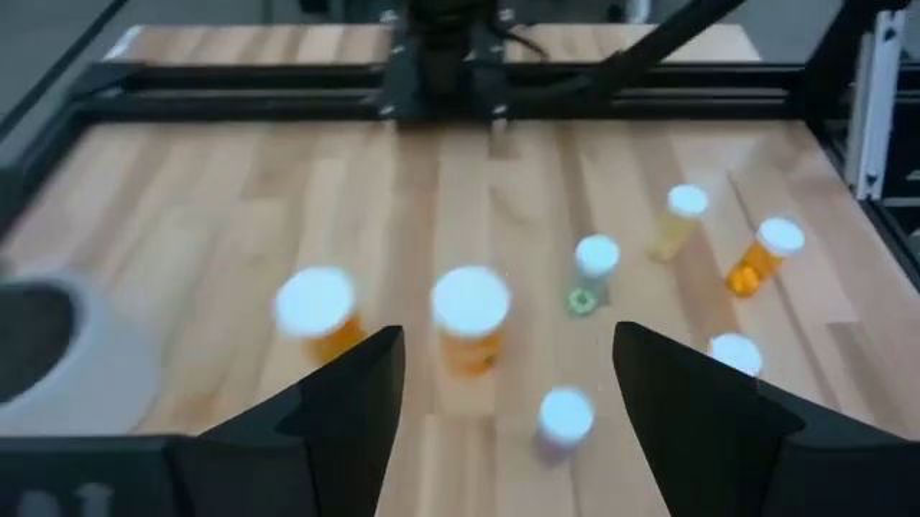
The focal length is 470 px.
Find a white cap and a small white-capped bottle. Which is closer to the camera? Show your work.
White cap: pixel (470, 295), depth ~ 27.0 cm
Small white-capped bottle: pixel (687, 200), depth ~ 32.0 cm
Compare the depths: 27.0 < 32.0
Answer: white cap
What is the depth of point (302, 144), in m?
0.450
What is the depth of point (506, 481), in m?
0.271
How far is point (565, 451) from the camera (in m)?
0.262
